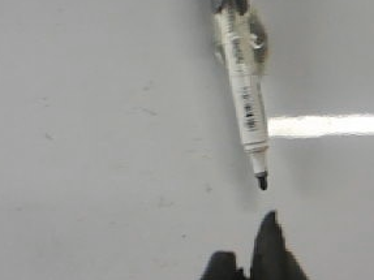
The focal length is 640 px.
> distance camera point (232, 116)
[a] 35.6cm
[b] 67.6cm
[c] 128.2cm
[a] 35.6cm
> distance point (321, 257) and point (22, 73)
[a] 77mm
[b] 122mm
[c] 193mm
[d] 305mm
[c] 193mm
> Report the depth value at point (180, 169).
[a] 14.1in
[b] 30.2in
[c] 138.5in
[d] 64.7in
[a] 14.1in
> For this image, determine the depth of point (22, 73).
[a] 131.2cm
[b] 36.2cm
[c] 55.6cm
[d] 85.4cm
[b] 36.2cm
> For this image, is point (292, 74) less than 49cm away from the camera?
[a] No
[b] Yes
[b] Yes
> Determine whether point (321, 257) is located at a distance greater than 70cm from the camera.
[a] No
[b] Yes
[a] No
